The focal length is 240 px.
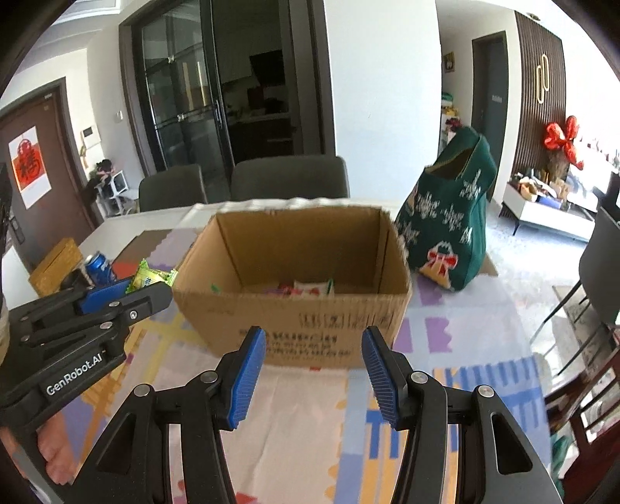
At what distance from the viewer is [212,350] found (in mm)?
286

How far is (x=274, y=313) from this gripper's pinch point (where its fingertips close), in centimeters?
8.3

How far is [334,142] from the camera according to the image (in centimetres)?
120.4

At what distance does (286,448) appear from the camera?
211 mm

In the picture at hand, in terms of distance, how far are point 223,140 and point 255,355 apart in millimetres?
1652

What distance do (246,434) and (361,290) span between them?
0.267 m

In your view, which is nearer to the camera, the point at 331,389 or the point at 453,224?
the point at 331,389

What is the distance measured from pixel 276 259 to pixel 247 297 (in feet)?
0.538

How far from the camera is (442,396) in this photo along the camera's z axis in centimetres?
6.3

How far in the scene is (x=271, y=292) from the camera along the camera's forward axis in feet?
1.233

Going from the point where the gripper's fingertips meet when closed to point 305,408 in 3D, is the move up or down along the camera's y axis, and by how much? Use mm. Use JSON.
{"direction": "down", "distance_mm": 132}

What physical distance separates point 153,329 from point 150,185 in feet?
2.534

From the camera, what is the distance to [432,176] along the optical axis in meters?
0.286

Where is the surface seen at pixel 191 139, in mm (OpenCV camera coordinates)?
(-902, -938, 1412)

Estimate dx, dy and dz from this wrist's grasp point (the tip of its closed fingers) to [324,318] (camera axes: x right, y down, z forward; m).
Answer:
(0.008, 0.008, 0.073)

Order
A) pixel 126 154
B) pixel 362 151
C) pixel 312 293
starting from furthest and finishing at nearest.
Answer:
pixel 126 154 > pixel 362 151 > pixel 312 293

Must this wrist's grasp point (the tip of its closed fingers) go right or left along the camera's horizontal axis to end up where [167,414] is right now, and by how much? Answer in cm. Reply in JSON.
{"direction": "left", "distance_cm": 5.2}

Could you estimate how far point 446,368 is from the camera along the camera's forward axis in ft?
0.861

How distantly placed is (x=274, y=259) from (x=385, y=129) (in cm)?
114.3

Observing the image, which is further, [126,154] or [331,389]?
[126,154]

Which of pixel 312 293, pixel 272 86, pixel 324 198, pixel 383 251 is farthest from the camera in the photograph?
pixel 272 86

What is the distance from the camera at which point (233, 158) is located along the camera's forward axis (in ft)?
4.873

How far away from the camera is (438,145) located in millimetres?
1095

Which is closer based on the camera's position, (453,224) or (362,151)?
(453,224)

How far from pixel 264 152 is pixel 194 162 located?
6.020 feet

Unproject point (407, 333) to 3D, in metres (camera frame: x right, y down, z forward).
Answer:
(0.135, 0.095, 0.314)

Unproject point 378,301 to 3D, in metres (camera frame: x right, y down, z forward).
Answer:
(0.050, 0.026, 0.180)
